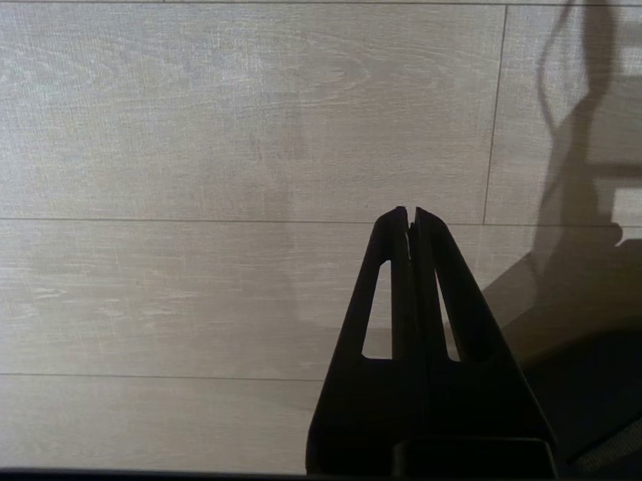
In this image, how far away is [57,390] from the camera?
0.582 metres

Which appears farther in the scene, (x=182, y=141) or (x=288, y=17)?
(x=182, y=141)

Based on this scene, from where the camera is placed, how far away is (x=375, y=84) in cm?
40.0

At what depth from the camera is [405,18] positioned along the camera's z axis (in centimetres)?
37.6

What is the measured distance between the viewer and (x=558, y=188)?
1.357 ft

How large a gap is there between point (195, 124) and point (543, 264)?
1.204 ft

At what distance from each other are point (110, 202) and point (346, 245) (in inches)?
9.38

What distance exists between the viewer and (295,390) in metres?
0.541

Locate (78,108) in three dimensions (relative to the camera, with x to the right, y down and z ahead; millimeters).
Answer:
(-220, -122, 443)

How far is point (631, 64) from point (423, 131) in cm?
18.6

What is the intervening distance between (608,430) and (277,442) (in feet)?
1.304

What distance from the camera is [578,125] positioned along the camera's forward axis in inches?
15.34

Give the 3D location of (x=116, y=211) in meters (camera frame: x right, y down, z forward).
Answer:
(-0.202, -0.029, 0.480)

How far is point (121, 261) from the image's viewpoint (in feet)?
1.646

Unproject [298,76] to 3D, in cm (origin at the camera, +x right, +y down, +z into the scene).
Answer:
(-1.8, -14.5, 40.6)

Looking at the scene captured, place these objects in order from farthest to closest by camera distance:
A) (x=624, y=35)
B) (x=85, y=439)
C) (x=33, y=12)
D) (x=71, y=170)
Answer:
(x=85, y=439) > (x=71, y=170) > (x=33, y=12) > (x=624, y=35)

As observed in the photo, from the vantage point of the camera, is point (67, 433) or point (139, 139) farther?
point (67, 433)

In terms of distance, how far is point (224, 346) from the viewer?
1.733 ft

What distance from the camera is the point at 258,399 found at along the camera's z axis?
552 millimetres

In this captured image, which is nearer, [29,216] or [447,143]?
[447,143]

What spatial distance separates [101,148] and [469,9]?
0.357 metres

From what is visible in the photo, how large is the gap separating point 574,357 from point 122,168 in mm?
503

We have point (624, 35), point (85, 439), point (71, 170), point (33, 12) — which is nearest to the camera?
point (624, 35)
